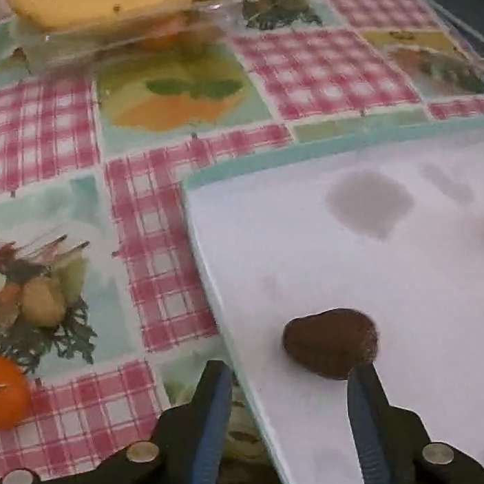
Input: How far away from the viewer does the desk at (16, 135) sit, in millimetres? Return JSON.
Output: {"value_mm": 242}
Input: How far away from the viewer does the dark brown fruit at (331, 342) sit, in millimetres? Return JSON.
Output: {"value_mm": 190}
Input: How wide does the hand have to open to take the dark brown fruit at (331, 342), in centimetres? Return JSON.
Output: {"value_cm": 4.3}
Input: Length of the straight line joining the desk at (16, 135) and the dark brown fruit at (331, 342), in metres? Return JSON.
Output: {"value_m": 0.248}
